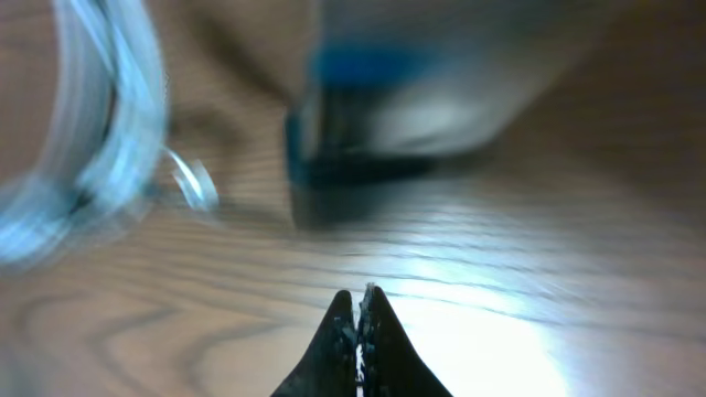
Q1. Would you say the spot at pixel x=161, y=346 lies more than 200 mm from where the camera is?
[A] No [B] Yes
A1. B

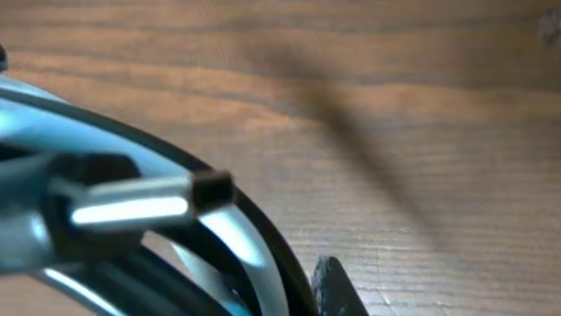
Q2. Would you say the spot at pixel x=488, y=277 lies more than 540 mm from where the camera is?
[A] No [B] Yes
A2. A

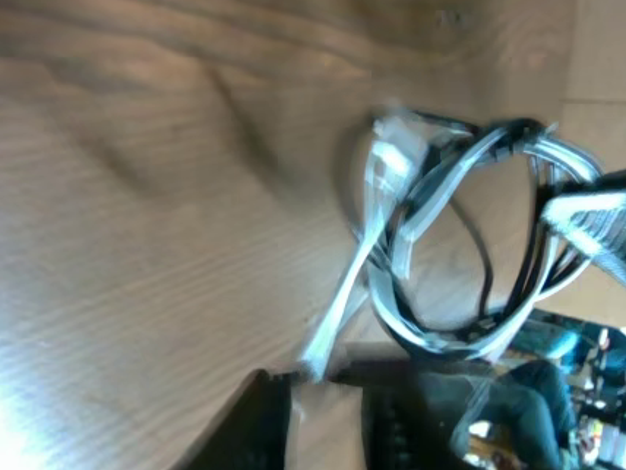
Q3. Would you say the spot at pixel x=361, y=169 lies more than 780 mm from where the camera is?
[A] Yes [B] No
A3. B

